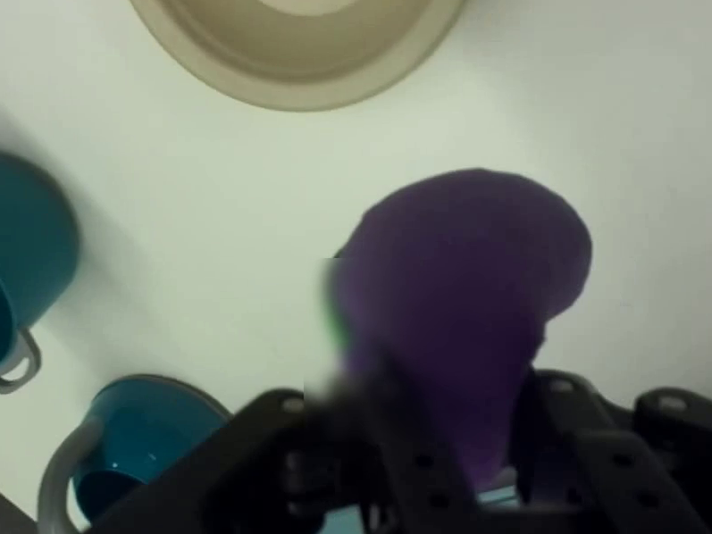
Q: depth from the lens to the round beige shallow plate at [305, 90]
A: About 29.0cm.
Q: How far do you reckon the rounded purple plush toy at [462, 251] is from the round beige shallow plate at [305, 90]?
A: About 17.6cm.
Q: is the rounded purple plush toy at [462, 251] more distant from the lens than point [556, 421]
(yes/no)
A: Yes.
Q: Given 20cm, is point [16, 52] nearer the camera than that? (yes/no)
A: No.
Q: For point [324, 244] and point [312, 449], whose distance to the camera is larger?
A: Point [324, 244].
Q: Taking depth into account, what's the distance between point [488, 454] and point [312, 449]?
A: About 4.0cm.
